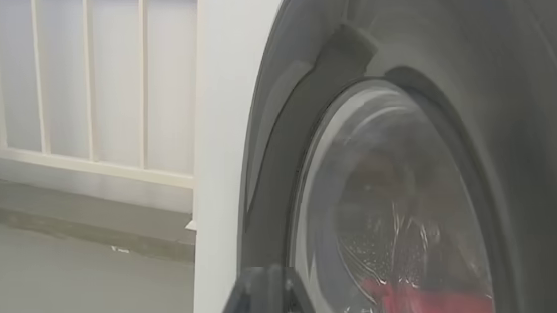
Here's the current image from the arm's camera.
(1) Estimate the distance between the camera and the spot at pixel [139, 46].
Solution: 147 cm
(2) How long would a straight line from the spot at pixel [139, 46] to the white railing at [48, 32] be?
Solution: 33 cm
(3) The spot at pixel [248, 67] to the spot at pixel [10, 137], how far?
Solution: 149 cm
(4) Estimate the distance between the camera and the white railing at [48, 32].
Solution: 156 cm
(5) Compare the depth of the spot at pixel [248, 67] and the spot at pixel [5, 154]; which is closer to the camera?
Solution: The spot at pixel [248, 67]
